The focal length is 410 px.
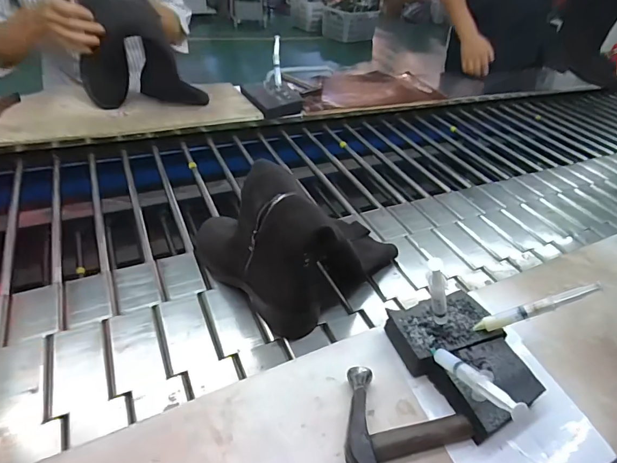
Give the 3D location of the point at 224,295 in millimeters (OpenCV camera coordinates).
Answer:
(-124, 96, 630)

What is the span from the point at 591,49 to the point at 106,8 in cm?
151.2

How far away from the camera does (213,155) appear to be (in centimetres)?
98.4

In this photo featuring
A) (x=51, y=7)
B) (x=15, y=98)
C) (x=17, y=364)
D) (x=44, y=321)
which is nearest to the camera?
(x=17, y=364)

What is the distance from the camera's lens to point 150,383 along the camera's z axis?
1.684 ft

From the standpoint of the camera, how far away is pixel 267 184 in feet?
1.741

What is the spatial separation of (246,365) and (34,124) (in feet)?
2.422

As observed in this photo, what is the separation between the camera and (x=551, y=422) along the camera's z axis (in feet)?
1.397

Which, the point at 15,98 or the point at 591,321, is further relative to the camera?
the point at 15,98

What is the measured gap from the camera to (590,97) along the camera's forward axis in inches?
55.38

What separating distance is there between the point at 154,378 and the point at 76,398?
83mm

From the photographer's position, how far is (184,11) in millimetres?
1218

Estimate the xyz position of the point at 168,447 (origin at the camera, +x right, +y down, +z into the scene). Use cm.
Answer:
(-13.1, 20.3, 40.0)

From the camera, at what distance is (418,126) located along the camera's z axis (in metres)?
1.230

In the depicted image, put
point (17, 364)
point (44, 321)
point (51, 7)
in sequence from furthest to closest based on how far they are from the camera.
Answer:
point (51, 7)
point (44, 321)
point (17, 364)

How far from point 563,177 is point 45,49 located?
1.500m

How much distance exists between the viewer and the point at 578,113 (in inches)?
55.08

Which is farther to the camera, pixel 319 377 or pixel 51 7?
pixel 51 7

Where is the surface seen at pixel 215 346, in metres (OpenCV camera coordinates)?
(-0.122, 0.153, 0.559)

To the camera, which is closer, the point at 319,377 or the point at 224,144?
the point at 319,377

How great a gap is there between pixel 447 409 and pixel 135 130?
859 mm

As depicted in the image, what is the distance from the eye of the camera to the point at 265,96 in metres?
1.093

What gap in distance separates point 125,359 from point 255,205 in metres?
0.253
